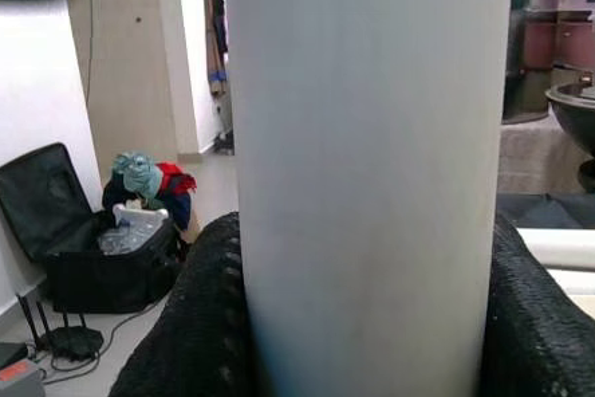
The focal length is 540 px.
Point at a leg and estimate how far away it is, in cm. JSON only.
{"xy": [366, 177], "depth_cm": 5.8}
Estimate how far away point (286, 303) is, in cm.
6.4
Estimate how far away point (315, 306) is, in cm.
6.2
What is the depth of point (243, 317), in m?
0.070
